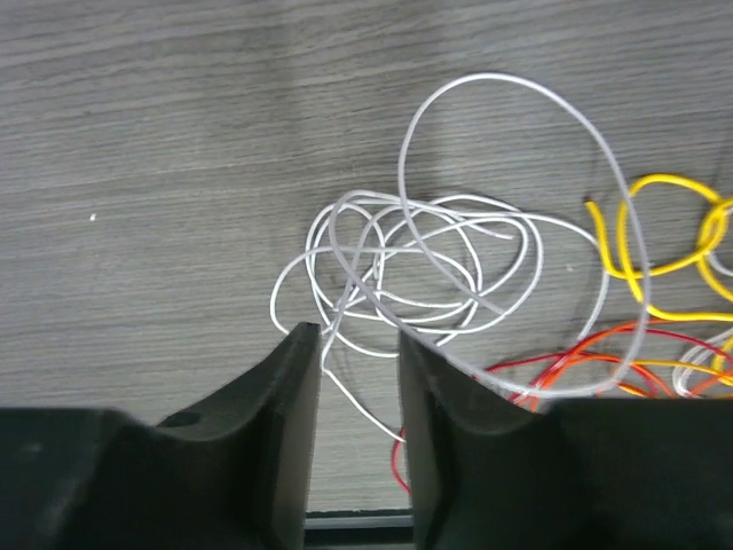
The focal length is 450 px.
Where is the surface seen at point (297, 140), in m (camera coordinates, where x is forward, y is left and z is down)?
(0.167, 0.026, -0.051)

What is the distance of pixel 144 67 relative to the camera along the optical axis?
0.509 ft

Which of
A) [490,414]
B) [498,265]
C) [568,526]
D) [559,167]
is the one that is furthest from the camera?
[498,265]

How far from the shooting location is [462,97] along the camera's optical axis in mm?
158

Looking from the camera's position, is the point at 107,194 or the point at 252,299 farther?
the point at 252,299

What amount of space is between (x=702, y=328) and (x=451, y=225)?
0.136 metres

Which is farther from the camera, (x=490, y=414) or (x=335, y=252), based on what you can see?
(x=335, y=252)

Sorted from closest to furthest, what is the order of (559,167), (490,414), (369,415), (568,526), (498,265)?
(568,526)
(490,414)
(559,167)
(498,265)
(369,415)

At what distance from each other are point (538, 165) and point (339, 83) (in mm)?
80

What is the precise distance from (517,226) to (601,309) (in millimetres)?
62

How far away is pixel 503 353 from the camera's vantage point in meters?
0.219

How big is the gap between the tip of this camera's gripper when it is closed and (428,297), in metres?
0.062

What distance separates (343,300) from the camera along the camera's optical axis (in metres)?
0.204

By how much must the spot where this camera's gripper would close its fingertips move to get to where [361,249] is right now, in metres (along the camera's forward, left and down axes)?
(0.041, -0.001, -0.030)

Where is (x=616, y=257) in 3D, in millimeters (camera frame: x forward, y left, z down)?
(189, -105, -9)

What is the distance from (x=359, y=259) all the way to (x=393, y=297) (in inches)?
0.94

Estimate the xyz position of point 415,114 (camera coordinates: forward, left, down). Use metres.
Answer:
(0.161, -0.017, -0.059)

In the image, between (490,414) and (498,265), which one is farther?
(498,265)

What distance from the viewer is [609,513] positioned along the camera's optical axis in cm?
2.9

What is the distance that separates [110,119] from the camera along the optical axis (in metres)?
0.165

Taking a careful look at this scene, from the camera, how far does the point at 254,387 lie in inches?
3.42

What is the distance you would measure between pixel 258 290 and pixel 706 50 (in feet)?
0.621

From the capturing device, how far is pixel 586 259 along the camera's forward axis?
19.1 centimetres

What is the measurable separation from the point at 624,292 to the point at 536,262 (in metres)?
0.044

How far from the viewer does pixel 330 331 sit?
213mm

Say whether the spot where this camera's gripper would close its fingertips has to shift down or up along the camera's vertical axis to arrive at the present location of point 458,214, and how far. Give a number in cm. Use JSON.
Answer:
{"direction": "up", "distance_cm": 4.3}

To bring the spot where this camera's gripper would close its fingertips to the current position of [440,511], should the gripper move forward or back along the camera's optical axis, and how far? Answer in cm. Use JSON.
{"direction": "back", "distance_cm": 8.4}
